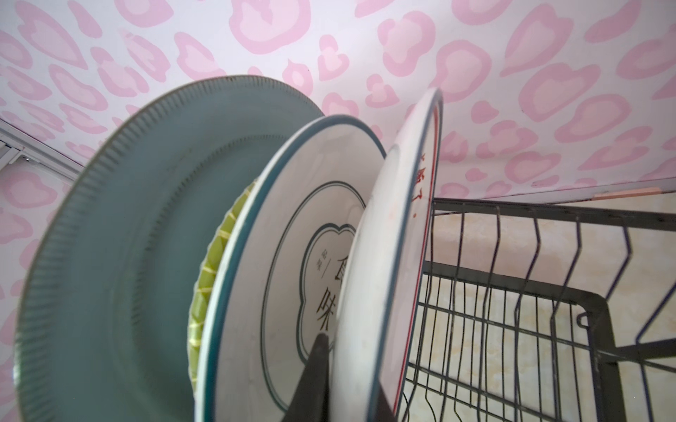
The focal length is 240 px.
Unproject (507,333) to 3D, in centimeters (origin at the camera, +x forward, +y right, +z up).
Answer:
(32.8, 23.8, -15.8)

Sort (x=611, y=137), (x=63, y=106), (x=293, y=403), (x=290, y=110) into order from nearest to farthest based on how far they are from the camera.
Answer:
(x=293, y=403) → (x=290, y=110) → (x=611, y=137) → (x=63, y=106)

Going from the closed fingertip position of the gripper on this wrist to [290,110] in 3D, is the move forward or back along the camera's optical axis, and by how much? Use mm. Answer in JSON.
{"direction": "forward", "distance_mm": 42}

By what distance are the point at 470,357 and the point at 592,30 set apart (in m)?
0.38

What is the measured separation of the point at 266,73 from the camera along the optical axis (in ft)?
1.06

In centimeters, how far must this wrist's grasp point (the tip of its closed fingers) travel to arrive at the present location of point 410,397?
32.2

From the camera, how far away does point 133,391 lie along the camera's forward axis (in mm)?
92

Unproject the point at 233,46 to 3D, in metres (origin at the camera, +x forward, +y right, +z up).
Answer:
(0.300, -0.129, 0.196)

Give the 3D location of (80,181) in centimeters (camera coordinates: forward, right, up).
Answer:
(7.3, -7.8, 0.9)

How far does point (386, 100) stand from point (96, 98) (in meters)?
0.47

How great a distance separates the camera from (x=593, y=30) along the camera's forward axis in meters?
0.24

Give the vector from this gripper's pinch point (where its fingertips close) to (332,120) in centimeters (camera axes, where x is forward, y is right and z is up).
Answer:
(1.0, -0.1, 8.8)

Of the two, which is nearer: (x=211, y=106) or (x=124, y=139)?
(x=124, y=139)

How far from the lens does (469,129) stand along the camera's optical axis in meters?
0.35

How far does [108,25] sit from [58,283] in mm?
389

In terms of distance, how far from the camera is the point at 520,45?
0.843ft

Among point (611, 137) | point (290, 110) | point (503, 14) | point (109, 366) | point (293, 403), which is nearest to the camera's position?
point (293, 403)

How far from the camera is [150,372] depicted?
98 mm

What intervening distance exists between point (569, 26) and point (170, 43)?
455 millimetres

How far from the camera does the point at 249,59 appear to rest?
1.018 feet

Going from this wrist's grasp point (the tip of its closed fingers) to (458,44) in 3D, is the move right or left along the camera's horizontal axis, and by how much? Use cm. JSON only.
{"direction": "right", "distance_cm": 13.8}

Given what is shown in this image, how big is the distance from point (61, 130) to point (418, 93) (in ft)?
2.16

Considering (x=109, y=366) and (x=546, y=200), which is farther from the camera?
(x=546, y=200)

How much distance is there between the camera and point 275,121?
12.9 cm

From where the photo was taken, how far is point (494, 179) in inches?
16.48

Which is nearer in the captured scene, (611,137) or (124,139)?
(124,139)

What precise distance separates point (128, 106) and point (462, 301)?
2.029 feet
